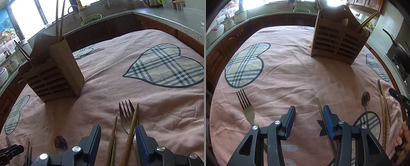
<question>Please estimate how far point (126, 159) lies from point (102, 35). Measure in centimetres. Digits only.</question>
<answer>137.0</answer>
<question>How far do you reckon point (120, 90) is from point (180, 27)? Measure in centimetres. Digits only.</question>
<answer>36.4</answer>
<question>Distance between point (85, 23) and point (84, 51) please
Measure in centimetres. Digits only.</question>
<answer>119.7</answer>
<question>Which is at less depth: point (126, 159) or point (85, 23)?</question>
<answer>point (126, 159)</answer>
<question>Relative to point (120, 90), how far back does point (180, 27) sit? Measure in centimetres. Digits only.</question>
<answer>8.8</answer>
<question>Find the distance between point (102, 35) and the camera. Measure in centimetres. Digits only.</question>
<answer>130.6</answer>
